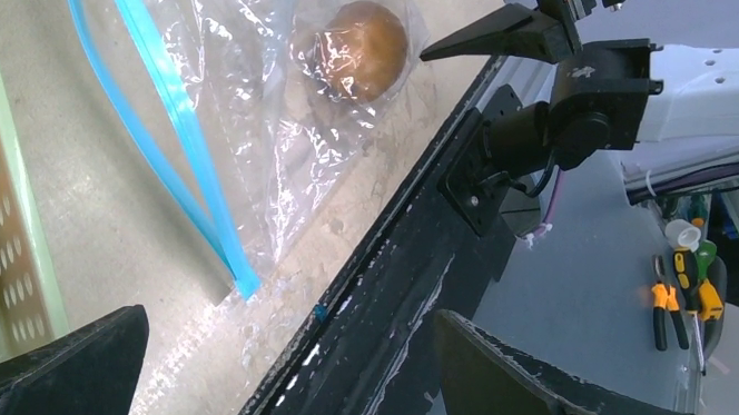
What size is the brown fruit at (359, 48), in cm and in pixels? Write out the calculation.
Real size ~ 6.4 cm
Endpoints: (332, 21), (393, 83)
Size in the image = sqrt((393 - 332)**2 + (83 - 21)**2) = 87 px
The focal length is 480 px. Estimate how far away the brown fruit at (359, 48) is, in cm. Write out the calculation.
Distance = focal length * real size / size in the image = 480 * 6.4 / 87 = 35.3 cm
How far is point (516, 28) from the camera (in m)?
0.305
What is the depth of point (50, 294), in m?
0.162
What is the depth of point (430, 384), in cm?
37.1
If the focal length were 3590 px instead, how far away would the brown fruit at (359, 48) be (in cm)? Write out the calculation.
Distance = focal length * real size / size in the image = 3590 * 6.4 / 87 = 264.1 cm
